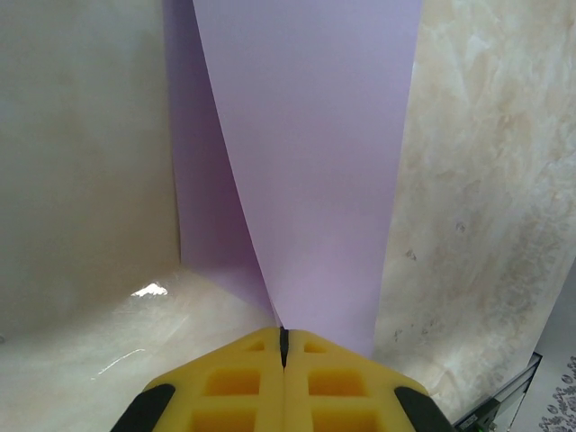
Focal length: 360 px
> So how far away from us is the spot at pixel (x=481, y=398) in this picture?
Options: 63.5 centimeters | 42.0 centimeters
42.0 centimeters
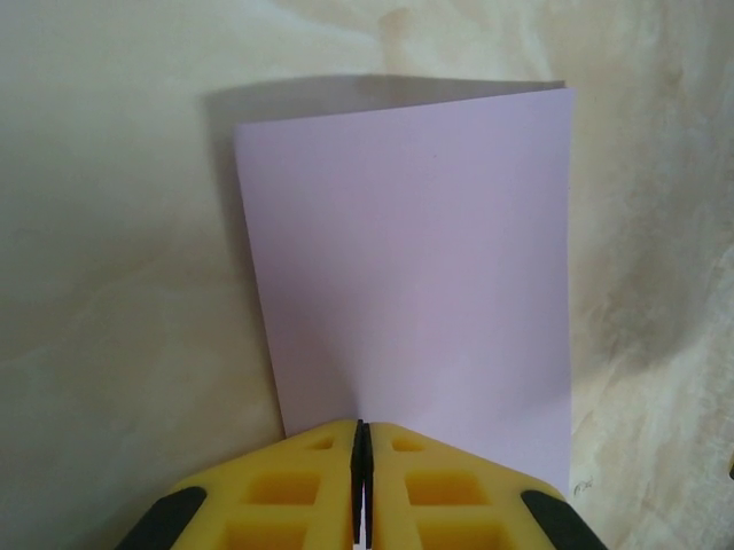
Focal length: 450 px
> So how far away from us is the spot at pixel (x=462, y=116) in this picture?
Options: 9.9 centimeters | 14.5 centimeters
9.9 centimeters
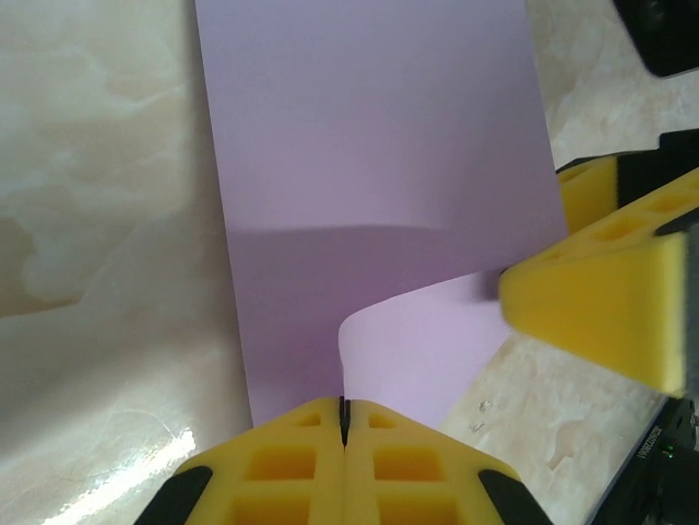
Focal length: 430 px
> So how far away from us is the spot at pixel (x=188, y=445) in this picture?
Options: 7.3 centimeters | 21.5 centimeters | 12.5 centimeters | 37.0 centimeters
12.5 centimeters
